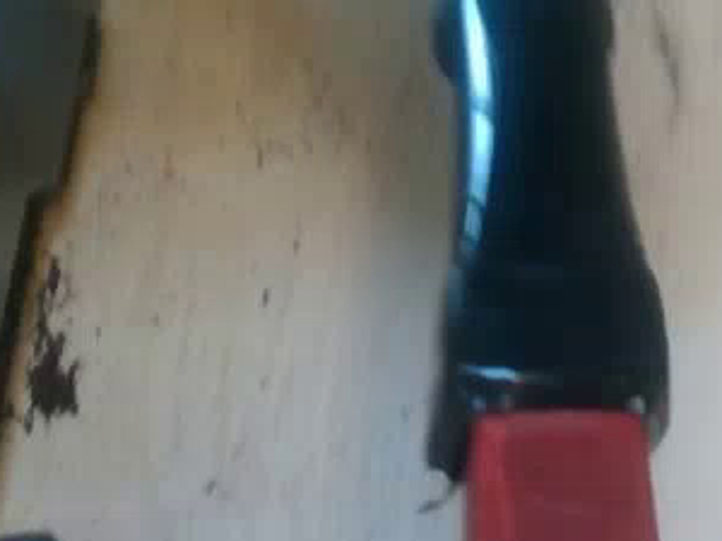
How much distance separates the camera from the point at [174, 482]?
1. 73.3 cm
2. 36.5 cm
2. 36.5 cm

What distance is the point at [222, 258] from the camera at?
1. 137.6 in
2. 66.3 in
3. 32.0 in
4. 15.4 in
4. 15.4 in

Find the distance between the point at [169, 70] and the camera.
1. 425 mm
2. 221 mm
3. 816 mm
1. 425 mm

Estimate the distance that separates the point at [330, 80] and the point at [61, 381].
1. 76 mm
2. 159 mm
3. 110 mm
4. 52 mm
3. 110 mm

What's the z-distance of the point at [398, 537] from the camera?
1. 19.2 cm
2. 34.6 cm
2. 34.6 cm

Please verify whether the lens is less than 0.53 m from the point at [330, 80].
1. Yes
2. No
1. Yes

